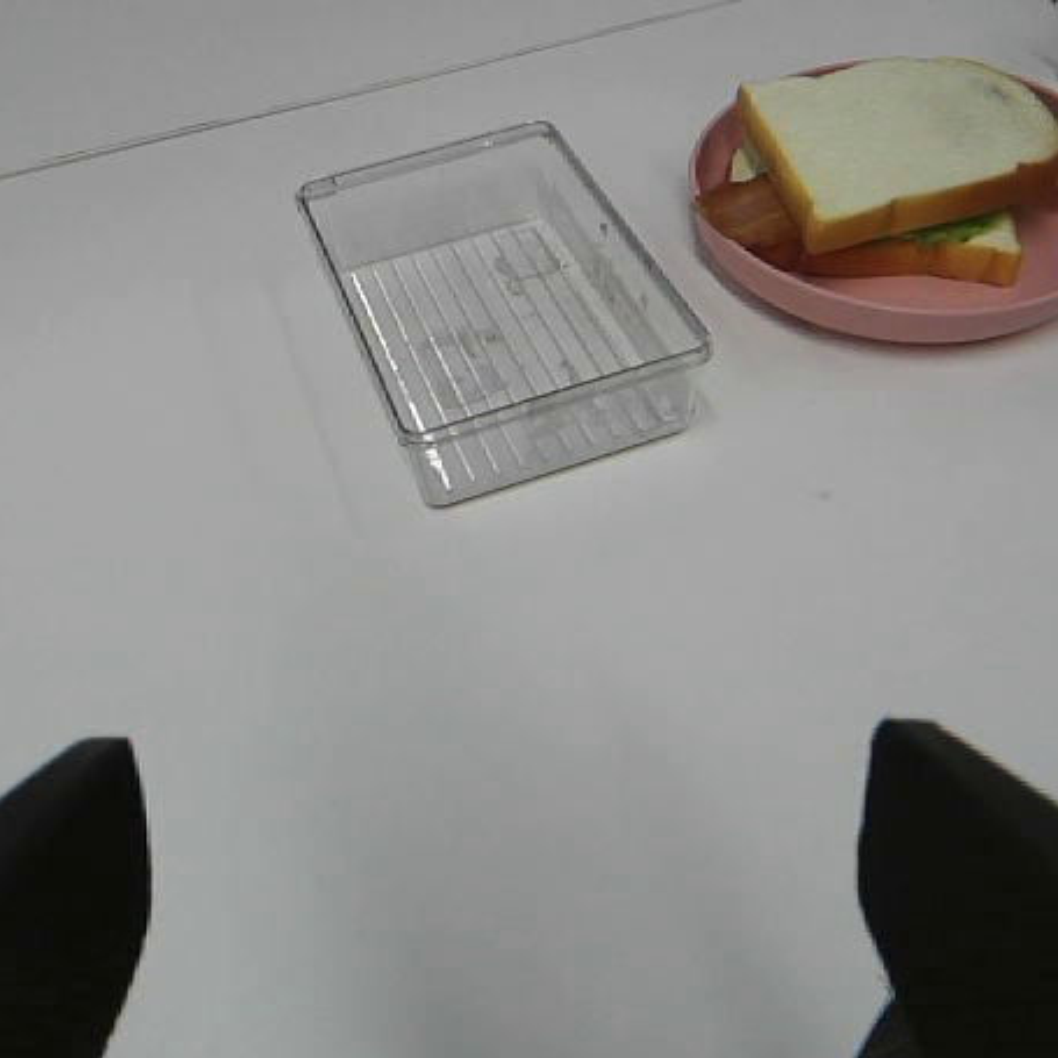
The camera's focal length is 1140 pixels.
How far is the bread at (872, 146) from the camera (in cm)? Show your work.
Actual size ≈ 13.3 cm
Edges: (767, 172), (1045, 105)
Size in pixels = sqrt((1045 - 767)^2 + (172 - 105)^2) = 286 px
Depth = focal length * actual size / size in pixels = 1140 * 13.3 / 286 = 53.0 cm
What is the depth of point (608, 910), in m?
0.36
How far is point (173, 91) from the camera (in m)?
0.72
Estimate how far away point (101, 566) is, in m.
0.47
